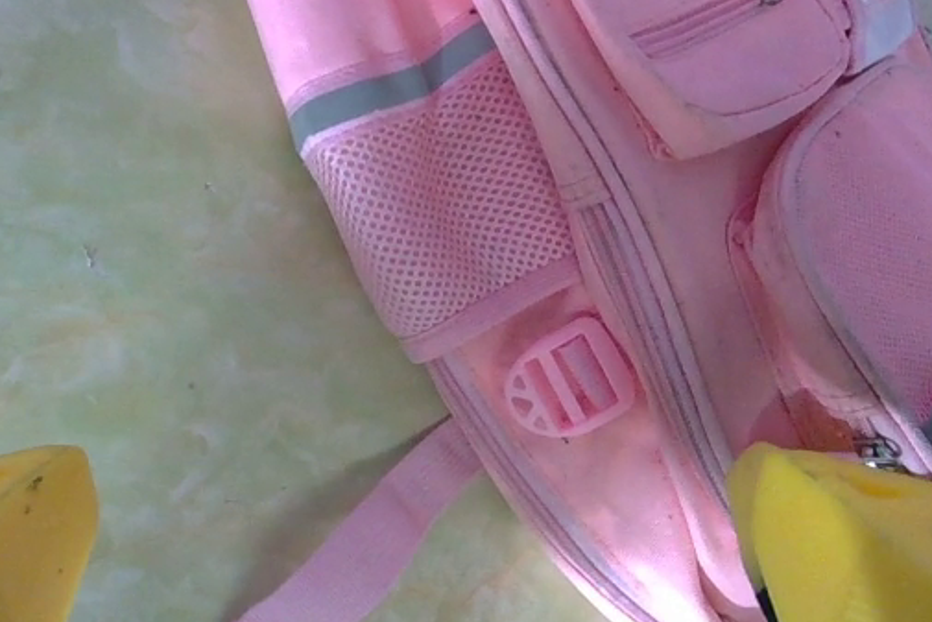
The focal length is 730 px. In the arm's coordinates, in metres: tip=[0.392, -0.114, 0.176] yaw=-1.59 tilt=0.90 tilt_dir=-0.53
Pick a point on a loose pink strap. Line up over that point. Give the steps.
Loose pink strap: at (347, 554)
Spot straight below the gripper: (157, 410)
Offset right in the picture ≈ 0.070 m
Offset up in the picture ≈ -0.049 m
Picture right, in the arm's axes = (cos(yaw), sin(yaw)) = (cos(-1.59), sin(-1.59)) = (-0.019, -1.000)
Picture up, in the arm's axes = (-sin(yaw), cos(yaw)) = (1.000, -0.019)
Move = offset right × picture right + offset up × picture up = 0.070 × (-0.019, -1.000) + (-0.049) × (1.000, -0.019) = (-0.050, -0.069) m
Target = tip + move = (0.392, -0.114) + (-0.050, -0.069) = (0.342, -0.183) m
Length of the move = √((-0.050)² + (-0.069)²) = 0.085 m
Lined up before moving (within 0.02 m)? 0.085 ≥ 0.02, so no
